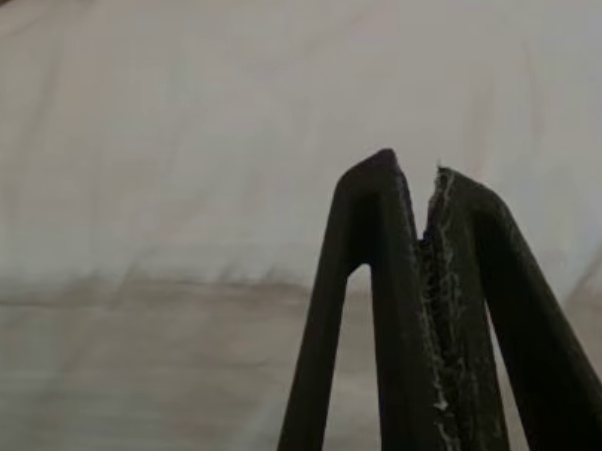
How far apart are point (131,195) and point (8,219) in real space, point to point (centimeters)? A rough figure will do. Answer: 5 cm.
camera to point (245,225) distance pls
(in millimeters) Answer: 357 mm.
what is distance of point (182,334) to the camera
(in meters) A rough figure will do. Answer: 0.36 m.
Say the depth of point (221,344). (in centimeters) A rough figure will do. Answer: 36 cm.
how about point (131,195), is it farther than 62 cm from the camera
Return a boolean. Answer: False
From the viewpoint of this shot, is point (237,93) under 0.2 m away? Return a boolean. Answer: False
